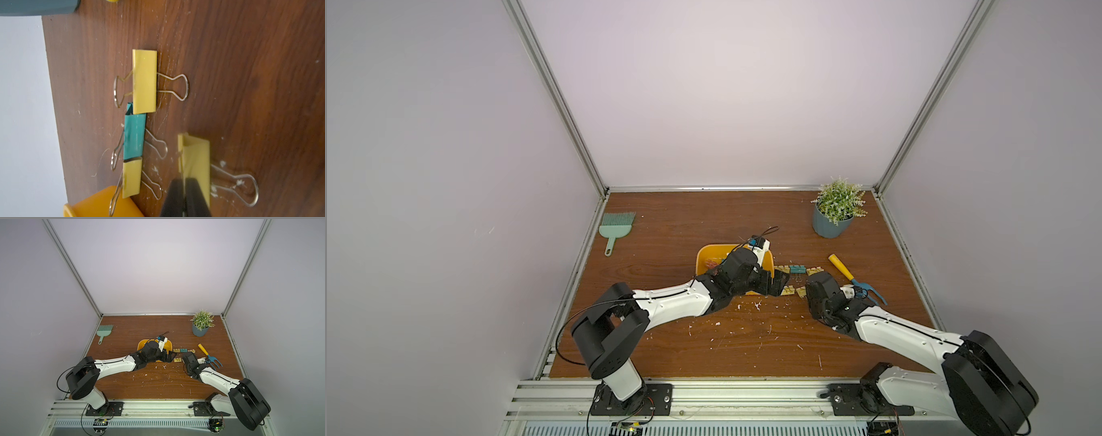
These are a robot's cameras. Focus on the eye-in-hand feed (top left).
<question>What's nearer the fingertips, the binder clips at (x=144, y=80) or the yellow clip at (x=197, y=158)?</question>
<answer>yellow clip</answer>
